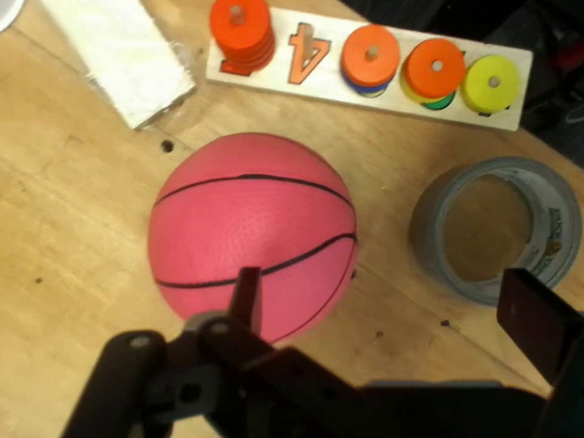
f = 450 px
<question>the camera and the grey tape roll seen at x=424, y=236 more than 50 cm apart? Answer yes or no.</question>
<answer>No</answer>
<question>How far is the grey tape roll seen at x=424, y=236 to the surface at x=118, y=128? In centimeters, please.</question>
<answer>About 22.5 cm apart.</answer>
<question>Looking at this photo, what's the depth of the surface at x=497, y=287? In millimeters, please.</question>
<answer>Maybe 288 mm.</answer>
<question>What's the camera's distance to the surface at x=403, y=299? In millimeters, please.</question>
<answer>Looks like 320 mm.</answer>
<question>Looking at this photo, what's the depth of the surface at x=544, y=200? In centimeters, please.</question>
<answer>The surface at x=544, y=200 sits about 28.8 cm away.</answer>
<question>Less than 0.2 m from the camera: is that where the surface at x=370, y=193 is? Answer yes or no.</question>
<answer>No</answer>
